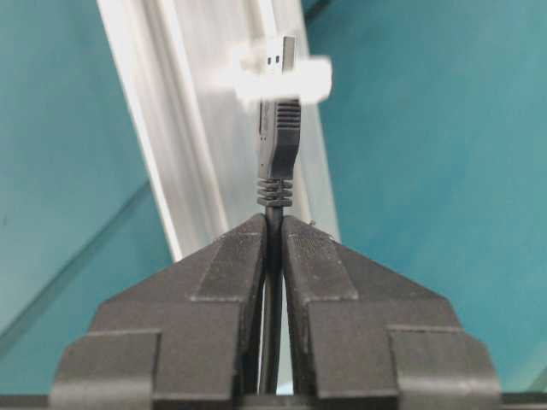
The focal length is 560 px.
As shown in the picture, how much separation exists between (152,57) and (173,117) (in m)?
0.020

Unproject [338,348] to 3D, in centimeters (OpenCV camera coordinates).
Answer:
(0.9, 1.8, 7.5)

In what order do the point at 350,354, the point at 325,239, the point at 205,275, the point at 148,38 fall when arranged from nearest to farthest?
1. the point at 350,354
2. the point at 205,275
3. the point at 325,239
4. the point at 148,38

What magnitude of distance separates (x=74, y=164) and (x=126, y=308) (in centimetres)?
13.2

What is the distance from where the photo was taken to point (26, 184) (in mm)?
197

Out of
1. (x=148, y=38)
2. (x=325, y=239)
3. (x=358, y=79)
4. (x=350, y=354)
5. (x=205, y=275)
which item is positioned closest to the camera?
(x=350, y=354)

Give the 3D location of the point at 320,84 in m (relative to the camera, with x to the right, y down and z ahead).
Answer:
(0.012, -0.032, 0.138)

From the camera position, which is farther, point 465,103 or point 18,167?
point 465,103

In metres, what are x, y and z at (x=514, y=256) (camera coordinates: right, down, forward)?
(0.121, 0.021, 0.275)

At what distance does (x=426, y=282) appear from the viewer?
263mm

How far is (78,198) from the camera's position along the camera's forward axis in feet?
0.667

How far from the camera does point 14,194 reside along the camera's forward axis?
19.6 cm

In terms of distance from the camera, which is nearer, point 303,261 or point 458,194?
point 303,261

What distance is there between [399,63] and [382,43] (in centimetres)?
1.1

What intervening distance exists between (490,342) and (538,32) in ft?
0.501

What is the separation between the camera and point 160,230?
216 millimetres

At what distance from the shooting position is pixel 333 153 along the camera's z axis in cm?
23.1

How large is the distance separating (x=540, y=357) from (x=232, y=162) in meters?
0.214

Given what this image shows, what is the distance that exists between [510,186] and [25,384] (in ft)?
0.751

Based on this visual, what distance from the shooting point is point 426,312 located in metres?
0.081

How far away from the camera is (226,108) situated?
0.186 metres

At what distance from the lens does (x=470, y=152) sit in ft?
0.823

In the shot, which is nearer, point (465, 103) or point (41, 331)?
point (41, 331)
